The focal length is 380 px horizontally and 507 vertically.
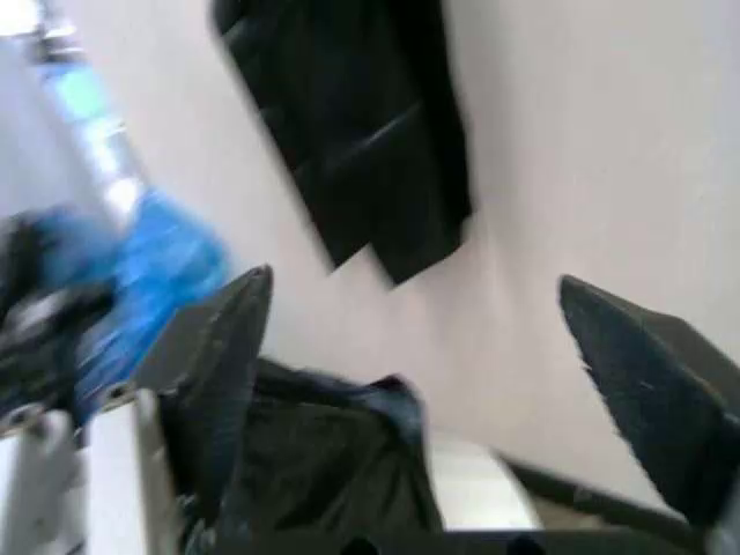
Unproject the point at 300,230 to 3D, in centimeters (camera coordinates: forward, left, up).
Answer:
(59.8, 10.1, 6.0)

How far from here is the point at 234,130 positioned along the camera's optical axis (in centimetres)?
55.4

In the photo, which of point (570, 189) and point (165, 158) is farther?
point (165, 158)

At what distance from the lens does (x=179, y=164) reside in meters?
0.677

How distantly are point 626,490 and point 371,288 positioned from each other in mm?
419

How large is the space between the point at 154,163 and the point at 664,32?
767mm

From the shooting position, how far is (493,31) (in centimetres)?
31.7

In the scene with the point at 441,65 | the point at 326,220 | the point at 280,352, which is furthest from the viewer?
the point at 280,352

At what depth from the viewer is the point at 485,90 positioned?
13.62 inches

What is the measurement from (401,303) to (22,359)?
26.86 inches

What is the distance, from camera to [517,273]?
17.06 inches

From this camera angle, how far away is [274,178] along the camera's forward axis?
0.564 metres

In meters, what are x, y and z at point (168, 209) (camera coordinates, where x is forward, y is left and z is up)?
(0.729, 0.379, 0.104)

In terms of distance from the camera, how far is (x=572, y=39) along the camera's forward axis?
11.42 inches

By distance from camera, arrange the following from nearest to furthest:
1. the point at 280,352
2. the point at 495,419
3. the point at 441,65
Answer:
1. the point at 441,65
2. the point at 495,419
3. the point at 280,352

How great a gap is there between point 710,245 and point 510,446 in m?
0.376

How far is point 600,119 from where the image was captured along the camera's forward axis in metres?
0.309

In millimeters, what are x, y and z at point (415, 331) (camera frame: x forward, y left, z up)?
(582, -81, -58)

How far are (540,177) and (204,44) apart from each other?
1.430 ft

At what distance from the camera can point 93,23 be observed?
594 mm

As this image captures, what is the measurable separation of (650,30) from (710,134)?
0.076 meters

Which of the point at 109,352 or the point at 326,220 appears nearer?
the point at 326,220

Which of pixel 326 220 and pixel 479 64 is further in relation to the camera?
pixel 326 220
